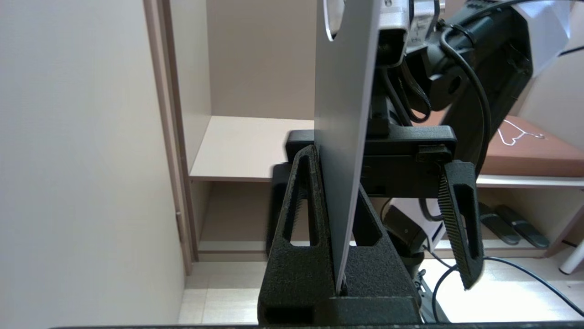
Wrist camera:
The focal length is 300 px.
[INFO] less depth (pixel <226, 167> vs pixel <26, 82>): pixel <26, 82>
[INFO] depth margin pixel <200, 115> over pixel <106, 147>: 587 millimetres
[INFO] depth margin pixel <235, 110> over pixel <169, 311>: 509 millimetres
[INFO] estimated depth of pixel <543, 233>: 1312 millimetres
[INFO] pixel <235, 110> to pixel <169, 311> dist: 846 millimetres
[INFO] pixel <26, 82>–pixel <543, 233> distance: 1779 millimetres
